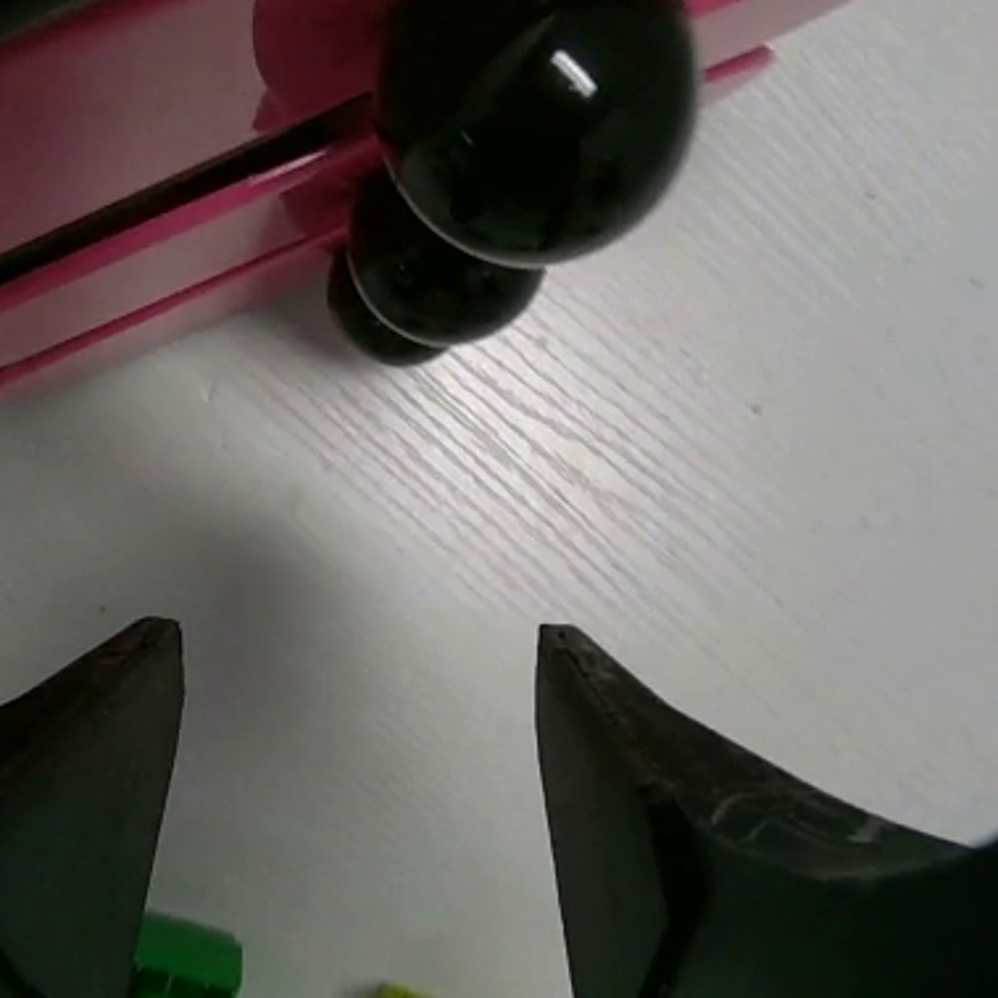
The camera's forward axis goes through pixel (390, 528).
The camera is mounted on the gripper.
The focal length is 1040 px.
Express the location of the round black knob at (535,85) relative to the camera as a 3D vector in centimeters, with the axes being x right, y down, z forward.
Answer: 1.2, -3.7, 8.7
